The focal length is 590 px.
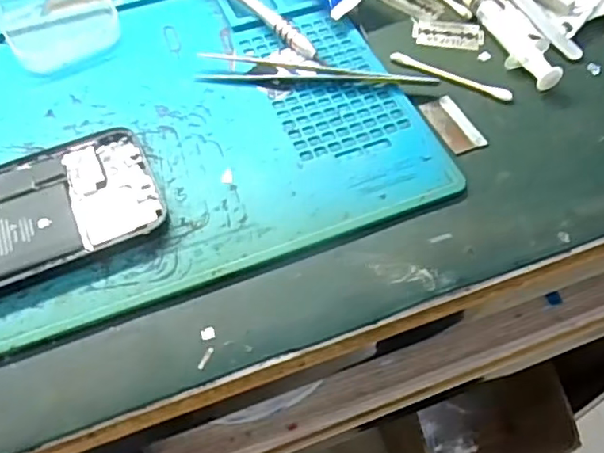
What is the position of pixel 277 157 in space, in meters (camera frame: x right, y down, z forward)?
(-0.012, -0.035, 0.300)

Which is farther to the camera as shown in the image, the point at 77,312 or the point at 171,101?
the point at 171,101

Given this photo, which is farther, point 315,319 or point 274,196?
point 274,196

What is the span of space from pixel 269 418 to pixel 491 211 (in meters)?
0.193

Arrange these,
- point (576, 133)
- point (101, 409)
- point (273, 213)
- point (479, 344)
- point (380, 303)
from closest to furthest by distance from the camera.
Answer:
point (101, 409)
point (380, 303)
point (273, 213)
point (576, 133)
point (479, 344)

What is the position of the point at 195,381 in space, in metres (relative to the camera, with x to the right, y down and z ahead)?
(-0.043, 0.063, 0.237)

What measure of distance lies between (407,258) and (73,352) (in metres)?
0.150

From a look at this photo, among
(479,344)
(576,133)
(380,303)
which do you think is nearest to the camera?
(380,303)

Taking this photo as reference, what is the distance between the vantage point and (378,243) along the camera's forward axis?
10.74 inches

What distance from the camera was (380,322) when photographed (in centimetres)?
25.4

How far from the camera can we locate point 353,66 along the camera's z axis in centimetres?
33.7

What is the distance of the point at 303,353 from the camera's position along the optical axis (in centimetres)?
24.8

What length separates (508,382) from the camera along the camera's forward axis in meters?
0.939

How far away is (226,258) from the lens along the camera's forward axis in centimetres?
26.7

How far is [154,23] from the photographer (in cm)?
35.9

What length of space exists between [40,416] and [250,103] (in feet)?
0.605

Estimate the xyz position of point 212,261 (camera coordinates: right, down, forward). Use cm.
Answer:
(-4.1, 1.6, 26.6)

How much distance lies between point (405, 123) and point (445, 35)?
81 mm

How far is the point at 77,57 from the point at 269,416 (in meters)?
0.246

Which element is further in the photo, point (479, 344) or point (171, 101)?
point (479, 344)

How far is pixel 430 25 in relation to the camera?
0.359 meters

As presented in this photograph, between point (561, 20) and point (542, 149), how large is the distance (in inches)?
4.00

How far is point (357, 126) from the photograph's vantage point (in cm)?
31.3
